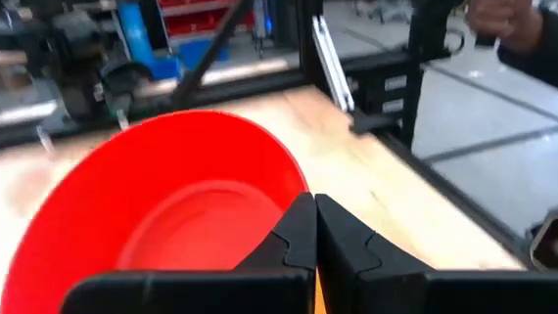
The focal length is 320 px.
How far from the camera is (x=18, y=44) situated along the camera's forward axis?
1.289ft

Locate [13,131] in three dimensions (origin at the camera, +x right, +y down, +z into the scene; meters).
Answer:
(-0.399, -0.038, 0.479)

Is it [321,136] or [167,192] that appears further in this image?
[321,136]

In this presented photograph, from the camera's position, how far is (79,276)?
0.471ft

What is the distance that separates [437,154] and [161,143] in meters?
2.00

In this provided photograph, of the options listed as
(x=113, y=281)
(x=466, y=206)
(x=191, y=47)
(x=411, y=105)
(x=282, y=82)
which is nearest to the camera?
(x=113, y=281)

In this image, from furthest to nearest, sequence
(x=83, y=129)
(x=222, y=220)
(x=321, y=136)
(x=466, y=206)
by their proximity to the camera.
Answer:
1. (x=83, y=129)
2. (x=321, y=136)
3. (x=466, y=206)
4. (x=222, y=220)

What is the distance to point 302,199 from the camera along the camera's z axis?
0.10 meters

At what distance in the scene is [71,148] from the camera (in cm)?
44.7

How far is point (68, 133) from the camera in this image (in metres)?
0.47

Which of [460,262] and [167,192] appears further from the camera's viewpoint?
[460,262]

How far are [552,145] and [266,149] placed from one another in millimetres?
2390

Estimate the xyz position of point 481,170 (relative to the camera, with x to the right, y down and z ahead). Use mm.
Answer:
(1118, 76, 1716)

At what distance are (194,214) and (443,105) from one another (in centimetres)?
267.1

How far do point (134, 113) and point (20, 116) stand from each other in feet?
0.68

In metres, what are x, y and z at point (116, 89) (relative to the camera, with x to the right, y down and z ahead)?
(-0.273, -0.114, 0.536)

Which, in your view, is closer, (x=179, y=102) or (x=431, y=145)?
(x=179, y=102)

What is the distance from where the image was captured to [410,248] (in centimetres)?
24.4

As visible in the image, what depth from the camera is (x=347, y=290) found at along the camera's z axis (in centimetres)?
6.5

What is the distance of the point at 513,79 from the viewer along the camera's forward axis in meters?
2.74

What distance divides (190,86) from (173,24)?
154.66 inches

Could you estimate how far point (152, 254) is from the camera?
159mm

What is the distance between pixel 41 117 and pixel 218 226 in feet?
1.68
